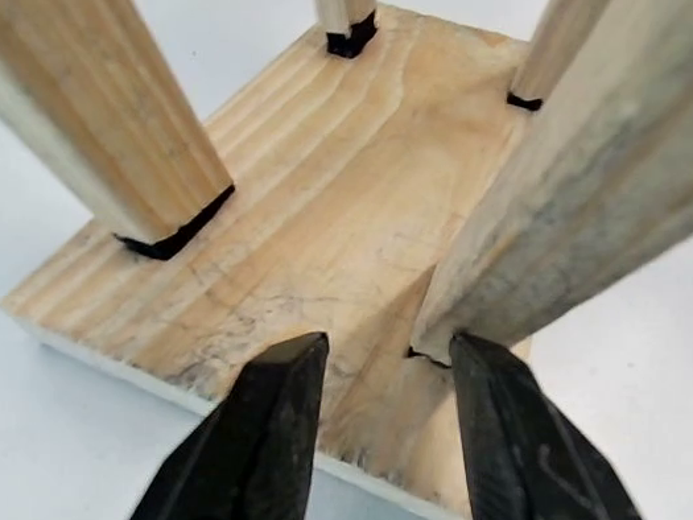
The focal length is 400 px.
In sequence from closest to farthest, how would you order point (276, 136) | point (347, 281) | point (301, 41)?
point (347, 281) → point (276, 136) → point (301, 41)

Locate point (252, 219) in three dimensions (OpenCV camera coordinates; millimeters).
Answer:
(-33, -14, 149)

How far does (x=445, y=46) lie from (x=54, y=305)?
21.3 cm

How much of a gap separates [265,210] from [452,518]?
11.7 cm

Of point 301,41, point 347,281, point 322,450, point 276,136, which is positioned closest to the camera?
point 322,450

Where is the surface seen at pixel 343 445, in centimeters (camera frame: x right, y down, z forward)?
(-0.1, 4.8, 9.9)

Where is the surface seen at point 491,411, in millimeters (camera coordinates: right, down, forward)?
(24, 25, 63)

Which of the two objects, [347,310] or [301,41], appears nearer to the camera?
[347,310]

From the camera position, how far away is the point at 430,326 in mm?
97

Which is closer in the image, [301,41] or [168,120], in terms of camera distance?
[168,120]

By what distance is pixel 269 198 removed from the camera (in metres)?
0.155

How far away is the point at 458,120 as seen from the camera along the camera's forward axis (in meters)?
0.189

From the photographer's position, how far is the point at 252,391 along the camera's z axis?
6.8 cm

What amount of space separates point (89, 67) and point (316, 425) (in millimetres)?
105

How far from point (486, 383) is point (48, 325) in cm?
12.8

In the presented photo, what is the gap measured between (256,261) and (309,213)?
0.028m

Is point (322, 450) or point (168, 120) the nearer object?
point (322, 450)

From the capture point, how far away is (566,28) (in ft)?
0.532

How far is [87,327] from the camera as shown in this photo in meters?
0.124

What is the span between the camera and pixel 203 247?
142mm

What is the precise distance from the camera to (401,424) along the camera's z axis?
10.1 cm

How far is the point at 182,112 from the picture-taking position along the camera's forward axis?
140mm
